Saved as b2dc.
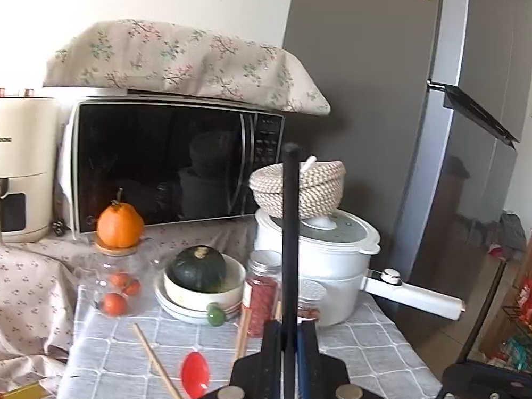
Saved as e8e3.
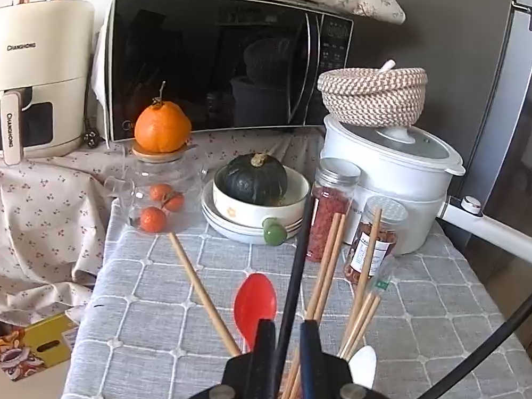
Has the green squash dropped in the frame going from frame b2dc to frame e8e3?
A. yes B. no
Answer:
B.
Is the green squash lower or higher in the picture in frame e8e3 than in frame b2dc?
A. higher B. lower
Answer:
A.
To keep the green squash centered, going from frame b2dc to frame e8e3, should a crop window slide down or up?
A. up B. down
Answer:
A.
